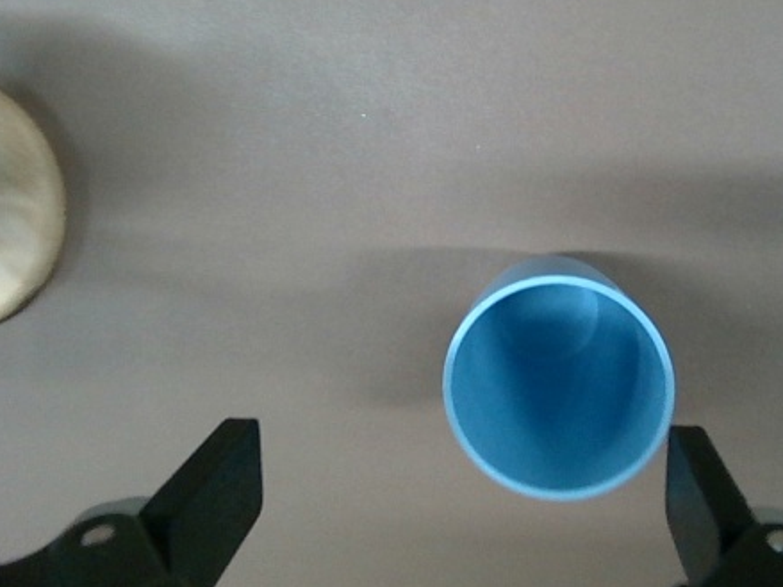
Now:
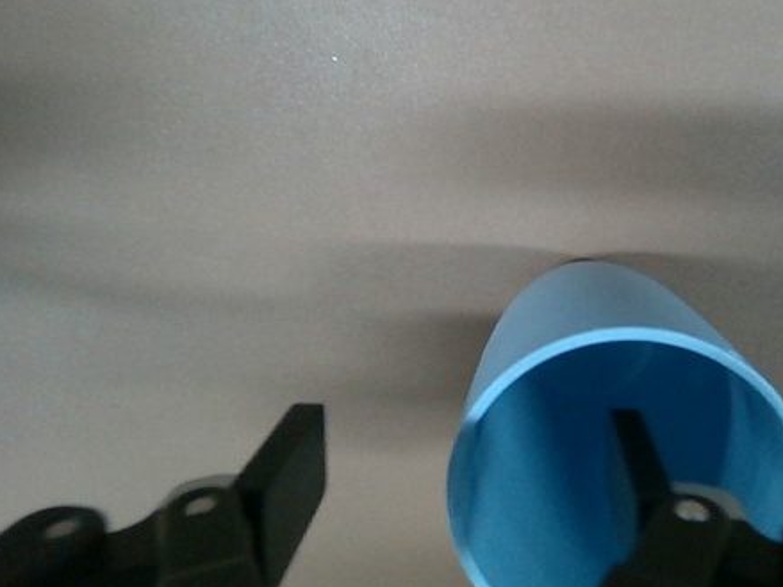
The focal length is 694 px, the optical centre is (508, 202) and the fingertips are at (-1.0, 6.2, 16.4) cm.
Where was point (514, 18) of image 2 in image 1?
[491, 86]
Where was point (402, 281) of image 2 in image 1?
[415, 276]
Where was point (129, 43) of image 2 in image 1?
[217, 107]
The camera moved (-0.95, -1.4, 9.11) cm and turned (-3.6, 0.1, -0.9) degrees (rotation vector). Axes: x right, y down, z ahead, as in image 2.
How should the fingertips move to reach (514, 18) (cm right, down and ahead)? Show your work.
Same point in image 1: (491, 86)
Lens distortion: small
Without the rotation = (491, 86) rotated by (3.6, -0.1, 0.9) degrees = (492, 40)
Disparity in x = 492 - 514 = -22 px
Pixels from centre = 492 - 508 = -16 px
Depth = (focal length * move right - pixels from centre * move ahead) / disparity = (694 * (-0.95) - (-16) * 9.11) / (-22) = (-659.3 - (-145.76)) / (-22) = -513.54 / (-22) = 23.3 cm
Right of the camera = (x - centre x) * depth / focal length = (514 - 508) * 23.3 / 694 = 0.2 cm
Down from the camera = (y - centre y) * depth / focal length = (18 - 202) * 23.3 / 694 = -6.2 cm
From the fingertips = (right, down, depth) - fingertips = (0.2, -6.2, 23.3) - (-1.0, 6.2, 16.4) = (1.2, -12.4, 6.9) cm
Between the fingers? no
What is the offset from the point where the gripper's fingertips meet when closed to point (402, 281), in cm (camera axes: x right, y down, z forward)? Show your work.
Same point in image 1: (415, 276)
Lens distortion: small
Without the rotation = (415, 276) rotated by (3.6, -0.1, 0.9) degrees = (413, 231)
Disparity in y = 231 - 281 = -50 px
Pixels from centre = 231 - 202 = 29 px
Depth = (focal length * move down - pixels from centre * move ahead) / disparity = (694 * (-1.4) - 29 * 9.11) / (-50) = (-971.6 - 264.19) / (-50) = -1235.79 / (-50) = 24.7 cm
Right of the camera = (x - centre x) * depth / focal length = (402 - 508) * 24.7 / 694 = -3.8 cm
Down from the camera = (y - centre y) * depth / focal length = (281 - 202) * 24.7 / 694 = 2.8 cm
From the fingertips = (right, down, depth) - fingertips = (-3.8, 2.8, 24.7) - (-1.0, 6.2, 16.4) = (-2.8, -3.4, 8.3) cm
Between the fingers? no
